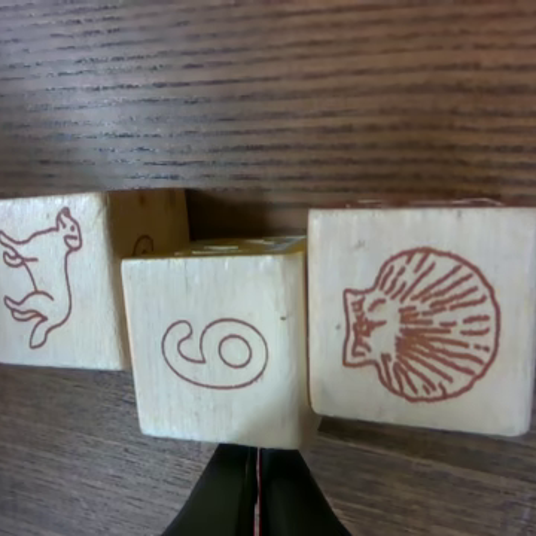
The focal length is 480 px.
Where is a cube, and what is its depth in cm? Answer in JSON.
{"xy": [55, 240], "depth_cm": 7.9}
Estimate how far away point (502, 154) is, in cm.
8.4
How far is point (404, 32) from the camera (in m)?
0.085
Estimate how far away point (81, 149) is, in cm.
11.0
